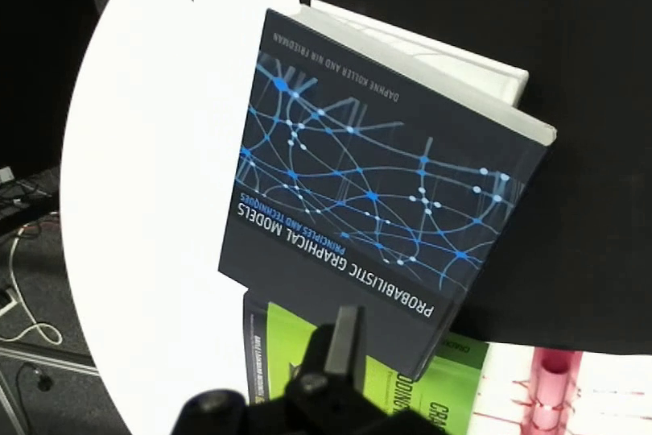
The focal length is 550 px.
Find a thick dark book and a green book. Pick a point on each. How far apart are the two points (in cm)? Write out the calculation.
Thick dark book: at (389, 159), depth ~ 39.0 cm
Green book: at (435, 396), depth ~ 53.2 cm
Offset across the image ~ 20.8 cm
Depth offset = 53.2 - 39.0 = 14.2 cm
Total distance = sqrt(offset across the image**2 + depth offset**2) = sqrt(20.8**2 + 14.2**2) = 25.2 cm
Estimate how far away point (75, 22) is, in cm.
125.3
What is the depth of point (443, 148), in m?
0.371
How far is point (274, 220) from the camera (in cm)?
45.5
